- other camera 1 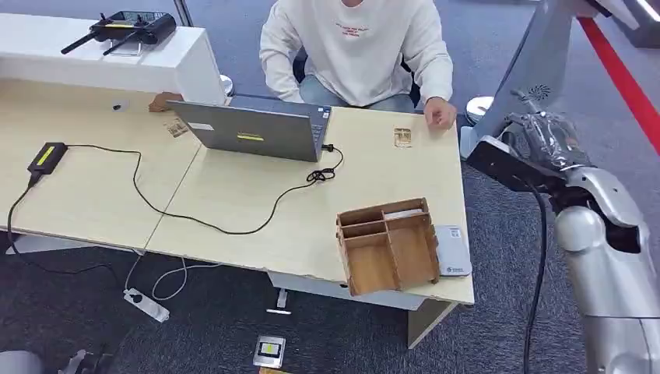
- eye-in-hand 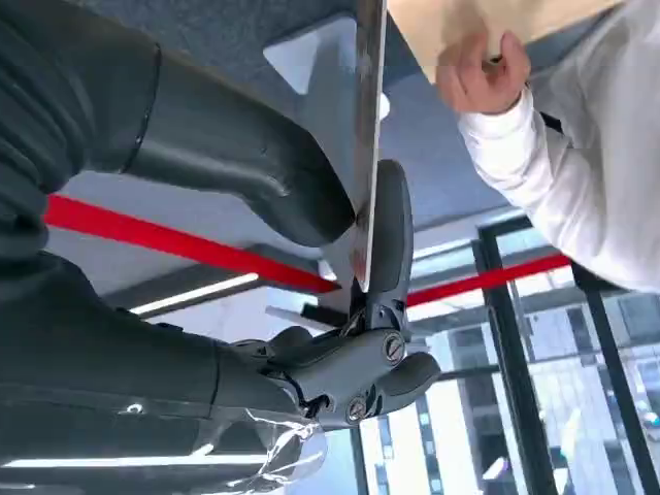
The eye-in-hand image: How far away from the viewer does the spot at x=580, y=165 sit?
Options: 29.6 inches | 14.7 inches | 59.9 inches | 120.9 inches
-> 29.6 inches
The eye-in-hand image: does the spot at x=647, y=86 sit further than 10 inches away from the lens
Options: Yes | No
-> Yes
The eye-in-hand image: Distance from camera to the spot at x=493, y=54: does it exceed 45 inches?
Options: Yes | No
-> No
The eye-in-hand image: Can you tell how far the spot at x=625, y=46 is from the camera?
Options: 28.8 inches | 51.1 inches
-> 28.8 inches
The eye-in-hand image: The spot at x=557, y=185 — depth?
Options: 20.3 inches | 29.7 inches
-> 29.7 inches
